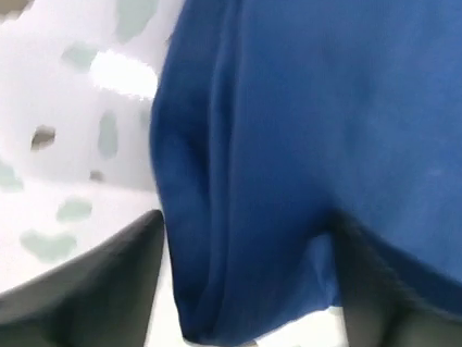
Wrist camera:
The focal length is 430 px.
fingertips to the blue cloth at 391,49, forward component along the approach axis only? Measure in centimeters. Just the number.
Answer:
3.0
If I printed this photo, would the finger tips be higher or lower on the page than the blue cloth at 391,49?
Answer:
lower
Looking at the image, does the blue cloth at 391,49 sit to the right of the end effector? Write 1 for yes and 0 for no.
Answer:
1
